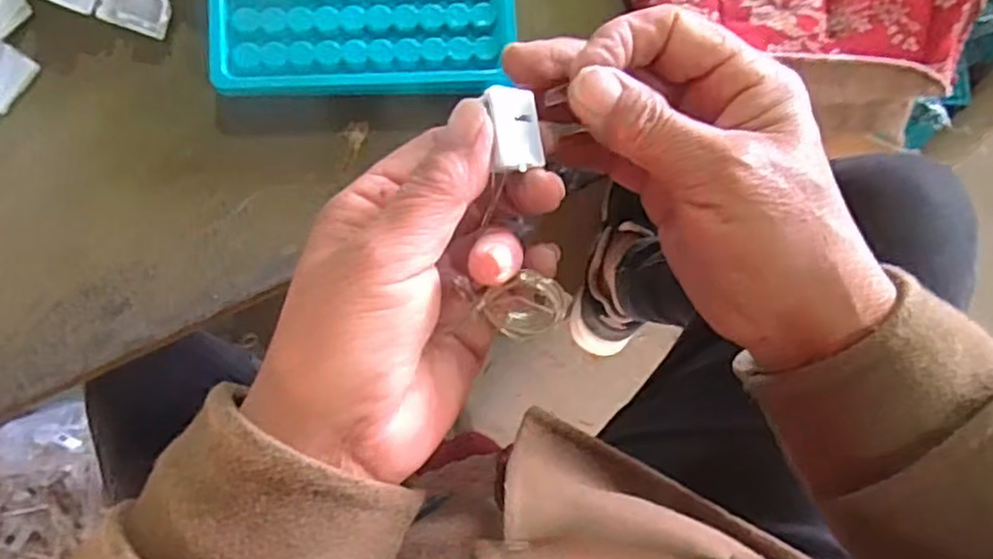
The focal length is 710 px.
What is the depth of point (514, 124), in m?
0.232
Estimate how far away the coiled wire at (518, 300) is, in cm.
24.1
